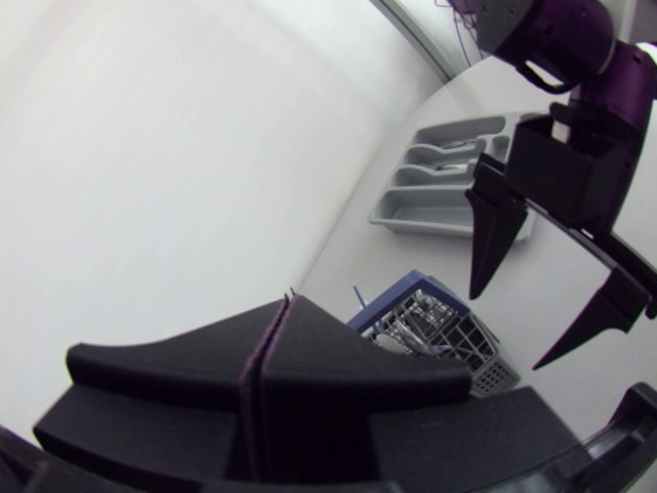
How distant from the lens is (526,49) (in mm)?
88

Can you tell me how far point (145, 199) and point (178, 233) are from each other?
0.116 m

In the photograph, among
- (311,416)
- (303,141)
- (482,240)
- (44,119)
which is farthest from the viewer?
(303,141)

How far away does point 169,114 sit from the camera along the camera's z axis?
64.1 centimetres

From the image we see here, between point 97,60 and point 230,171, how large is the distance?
0.485 meters

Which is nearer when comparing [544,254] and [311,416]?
[311,416]

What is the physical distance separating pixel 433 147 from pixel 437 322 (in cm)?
47.1

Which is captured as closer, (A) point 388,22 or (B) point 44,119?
(B) point 44,119

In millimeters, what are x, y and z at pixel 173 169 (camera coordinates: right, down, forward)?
(-371, -183, 661)

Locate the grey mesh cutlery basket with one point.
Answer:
[431,322]

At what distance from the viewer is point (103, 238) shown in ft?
1.903

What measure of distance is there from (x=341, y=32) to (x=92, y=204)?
95.2 centimetres

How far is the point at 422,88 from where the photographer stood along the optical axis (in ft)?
3.646

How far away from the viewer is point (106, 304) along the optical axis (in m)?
0.587

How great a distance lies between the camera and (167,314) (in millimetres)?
671

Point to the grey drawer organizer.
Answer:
(404, 219)

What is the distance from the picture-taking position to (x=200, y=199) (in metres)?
0.703

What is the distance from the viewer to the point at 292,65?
808 millimetres

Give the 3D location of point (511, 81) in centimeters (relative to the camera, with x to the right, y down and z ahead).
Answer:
(47.4, -40.0, 60.3)
